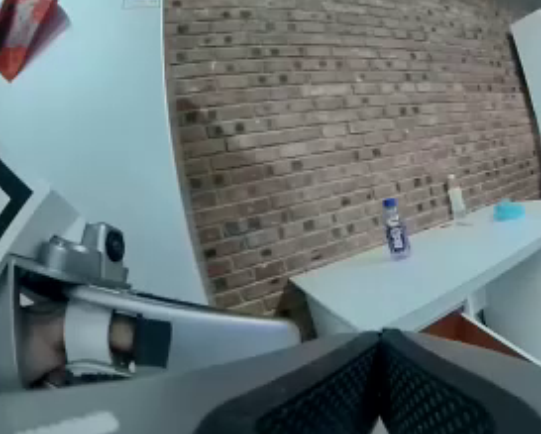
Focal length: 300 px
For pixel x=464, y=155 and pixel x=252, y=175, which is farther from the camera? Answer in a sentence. Out of pixel x=464, y=155 and pixel x=252, y=175, the one further from the camera is pixel x=464, y=155.
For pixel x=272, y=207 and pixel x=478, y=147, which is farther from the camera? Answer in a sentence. Out of pixel x=272, y=207 and pixel x=478, y=147, the one further from the camera is pixel x=478, y=147.
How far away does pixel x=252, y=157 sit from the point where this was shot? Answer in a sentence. Along the camera's viewing axis, pixel x=252, y=157 is 110.3 cm out.
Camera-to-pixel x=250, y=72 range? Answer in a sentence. Pixel x=250, y=72 has a depth from the camera of 110.2 cm.
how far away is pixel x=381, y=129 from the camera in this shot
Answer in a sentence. The z-distance from the camera to pixel x=381, y=129 is 120.2 cm.
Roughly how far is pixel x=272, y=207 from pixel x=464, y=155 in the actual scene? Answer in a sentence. The distance from pixel x=272, y=207 to pixel x=464, y=155 is 101.6 cm.
